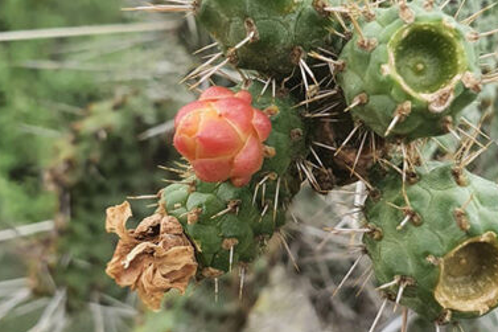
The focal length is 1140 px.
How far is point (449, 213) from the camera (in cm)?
28.1
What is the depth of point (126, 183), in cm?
53.7
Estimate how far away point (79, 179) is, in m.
0.519
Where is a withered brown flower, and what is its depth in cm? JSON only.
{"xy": [149, 254], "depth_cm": 27.8}
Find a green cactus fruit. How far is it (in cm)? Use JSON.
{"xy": [246, 205], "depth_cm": 28.4}
